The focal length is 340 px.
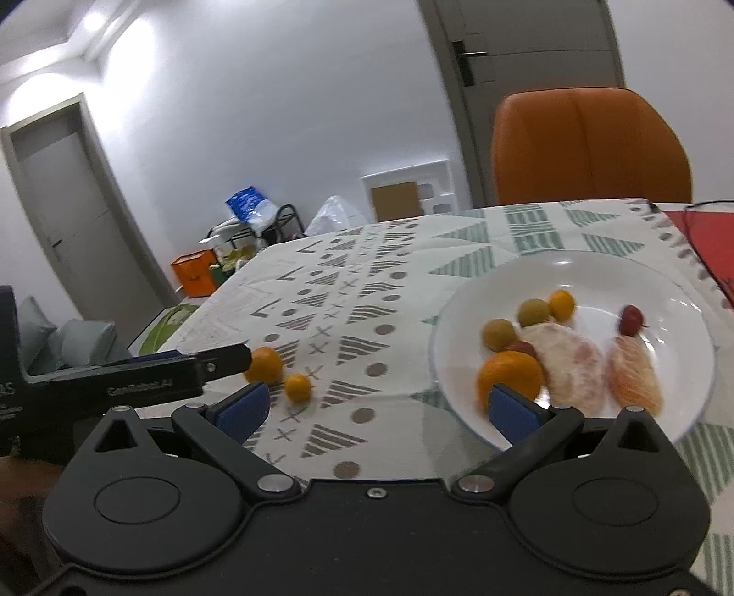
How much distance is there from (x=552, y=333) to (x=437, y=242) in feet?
0.76

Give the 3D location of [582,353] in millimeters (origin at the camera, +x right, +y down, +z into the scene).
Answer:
(135, 33, 195)

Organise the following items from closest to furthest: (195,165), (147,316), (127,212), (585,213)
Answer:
(585,213)
(195,165)
(127,212)
(147,316)

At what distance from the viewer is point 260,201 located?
189.4cm

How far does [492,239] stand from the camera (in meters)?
0.39

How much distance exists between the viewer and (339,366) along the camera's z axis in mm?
297

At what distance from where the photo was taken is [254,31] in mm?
1321

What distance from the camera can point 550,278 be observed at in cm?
26.7

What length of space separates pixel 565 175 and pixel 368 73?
1.23 meters

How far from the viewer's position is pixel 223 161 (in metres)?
1.87

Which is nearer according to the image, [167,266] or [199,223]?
[199,223]

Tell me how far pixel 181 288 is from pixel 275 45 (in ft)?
6.75

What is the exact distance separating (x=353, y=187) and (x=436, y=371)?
1.71 metres

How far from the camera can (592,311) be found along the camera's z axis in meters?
0.24

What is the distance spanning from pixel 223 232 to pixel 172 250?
0.91 metres

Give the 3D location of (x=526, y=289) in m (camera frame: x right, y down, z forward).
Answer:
(0.126, -0.012, 0.271)

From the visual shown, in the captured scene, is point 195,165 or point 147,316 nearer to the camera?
point 195,165

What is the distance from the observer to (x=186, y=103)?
65.14 inches

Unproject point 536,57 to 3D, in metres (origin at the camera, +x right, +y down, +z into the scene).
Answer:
(0.712, -1.093, 1.110)

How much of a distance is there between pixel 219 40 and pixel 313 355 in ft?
6.76

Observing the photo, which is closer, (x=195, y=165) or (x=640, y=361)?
(x=640, y=361)

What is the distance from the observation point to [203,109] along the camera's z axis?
1.67m

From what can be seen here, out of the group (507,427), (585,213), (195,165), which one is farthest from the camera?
(195,165)
